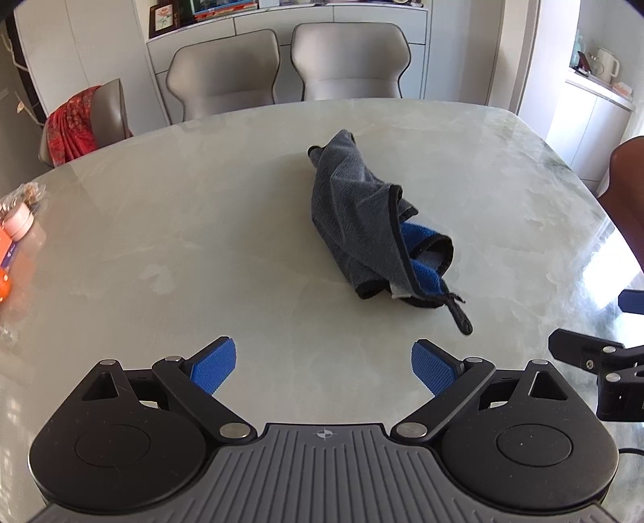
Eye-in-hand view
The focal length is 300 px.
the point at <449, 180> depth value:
397 mm.
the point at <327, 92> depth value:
1002 mm.
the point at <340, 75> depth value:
962 mm.
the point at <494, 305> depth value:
272 mm.
